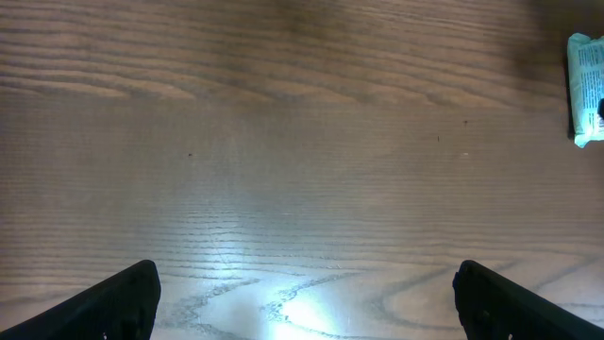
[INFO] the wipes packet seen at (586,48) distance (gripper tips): 43.7 cm
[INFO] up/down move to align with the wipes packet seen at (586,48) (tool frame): 4.5 cm up
